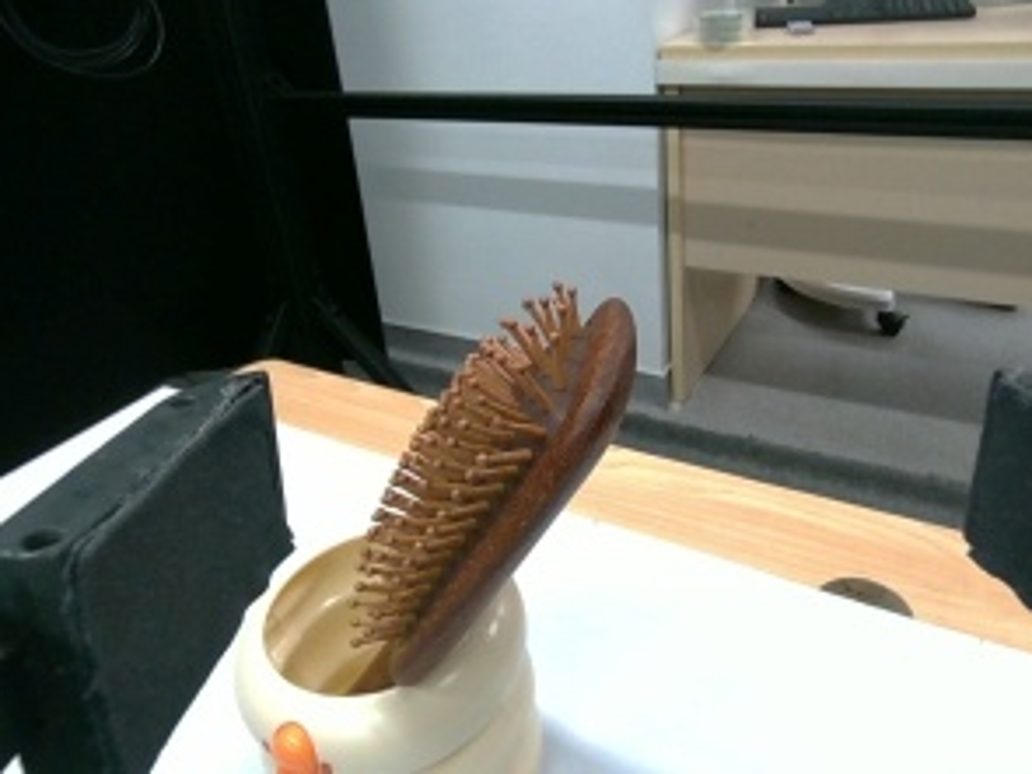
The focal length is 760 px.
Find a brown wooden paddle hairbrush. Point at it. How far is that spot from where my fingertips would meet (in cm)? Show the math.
Where the fingertips would meet: pixel (618, 397), depth ≈ 11.2 cm
Brown wooden paddle hairbrush: pixel (512, 439), depth ≈ 18.8 cm
Ahead = object depth − fingertip depth = 18.8 − 11.2 = 7.6 cm
Right of the fingertips ≈ -2.0 cm
Down from the fingertips ≈ 1.5 cm
Distance = √(ahead² + right² + down²) = √(7.6² + (-2.0)² + 1.5²) = 8.0 cm
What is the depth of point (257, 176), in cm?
146.3
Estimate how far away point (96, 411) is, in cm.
142.9
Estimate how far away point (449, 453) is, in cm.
20.6
